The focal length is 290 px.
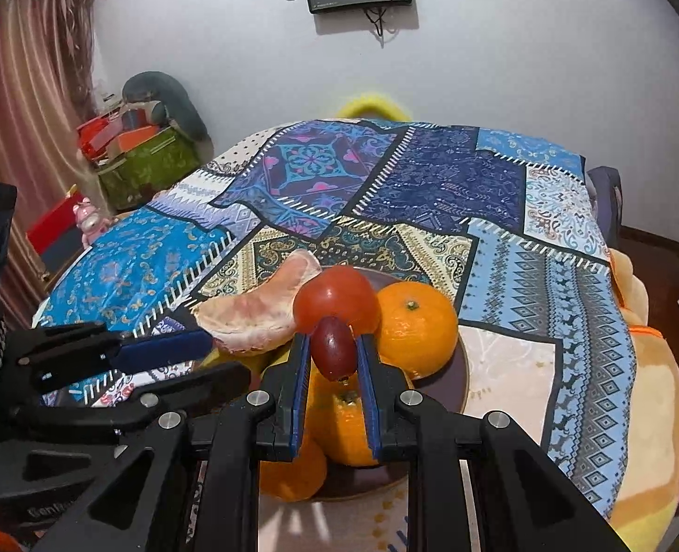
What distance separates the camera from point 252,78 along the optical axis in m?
1.06

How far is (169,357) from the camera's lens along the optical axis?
125 millimetres

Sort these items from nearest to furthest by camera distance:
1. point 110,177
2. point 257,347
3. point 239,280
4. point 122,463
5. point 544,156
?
point 122,463 < point 257,347 < point 239,280 < point 544,156 < point 110,177

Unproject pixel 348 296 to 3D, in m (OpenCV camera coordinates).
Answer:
(0.005, 0.010, 0.145)

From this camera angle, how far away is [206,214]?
36.3cm

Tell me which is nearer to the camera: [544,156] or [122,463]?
[122,463]

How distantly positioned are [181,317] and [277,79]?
1.23 meters

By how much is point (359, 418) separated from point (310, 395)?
2.9 centimetres

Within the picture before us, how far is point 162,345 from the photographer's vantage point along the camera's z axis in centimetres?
12.1

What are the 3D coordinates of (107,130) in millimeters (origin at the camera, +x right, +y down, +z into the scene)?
(-1191, -756, 983)

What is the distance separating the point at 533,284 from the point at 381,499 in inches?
8.85

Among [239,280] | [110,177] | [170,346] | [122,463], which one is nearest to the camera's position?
[122,463]

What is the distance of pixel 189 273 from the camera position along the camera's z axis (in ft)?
0.90

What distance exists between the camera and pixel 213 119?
125.2cm

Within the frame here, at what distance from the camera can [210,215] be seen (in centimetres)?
36.0

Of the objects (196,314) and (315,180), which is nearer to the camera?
(196,314)

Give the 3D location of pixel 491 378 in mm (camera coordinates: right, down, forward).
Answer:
(107, 71, 174)

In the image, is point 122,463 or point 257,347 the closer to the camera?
point 122,463

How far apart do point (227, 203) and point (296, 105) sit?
39.74 inches

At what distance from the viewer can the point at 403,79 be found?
93.6cm

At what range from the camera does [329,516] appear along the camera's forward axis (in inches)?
4.86

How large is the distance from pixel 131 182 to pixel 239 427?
1.51m

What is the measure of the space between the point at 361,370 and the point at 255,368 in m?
0.10
